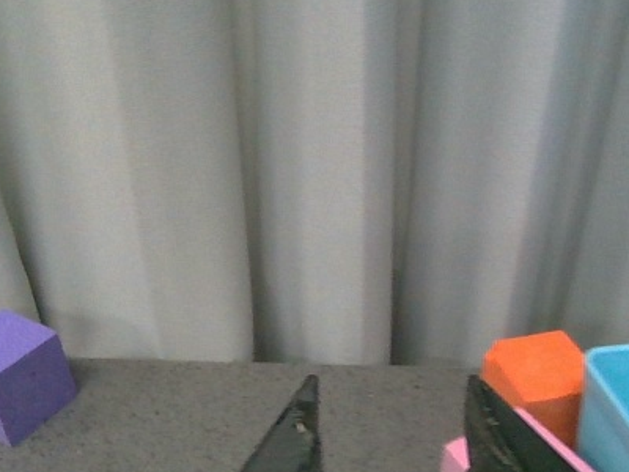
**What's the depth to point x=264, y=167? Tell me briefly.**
Maybe 464 millimeters.

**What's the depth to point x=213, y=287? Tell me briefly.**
Maybe 472 millimeters.

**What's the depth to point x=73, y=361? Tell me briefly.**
Maybe 511 millimeters.

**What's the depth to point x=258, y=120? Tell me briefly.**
Maybe 449 millimeters.

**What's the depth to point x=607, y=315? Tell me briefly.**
Maybe 523 millimeters.

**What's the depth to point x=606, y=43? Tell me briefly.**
Maybe 443 millimeters.

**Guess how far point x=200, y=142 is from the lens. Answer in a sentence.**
It's about 418 millimeters away.

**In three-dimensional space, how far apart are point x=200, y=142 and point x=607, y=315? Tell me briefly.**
~364 millimeters

